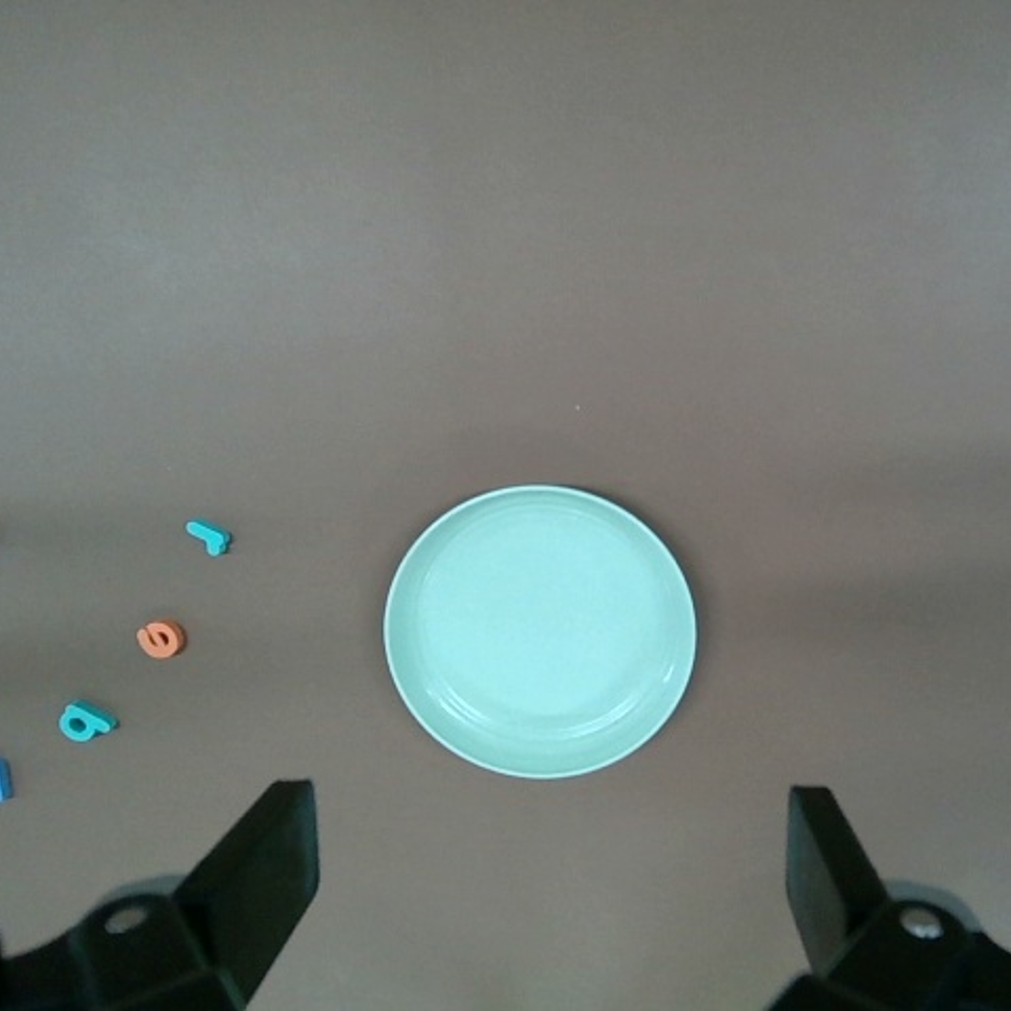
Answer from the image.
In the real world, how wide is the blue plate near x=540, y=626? 19.8 centimetres
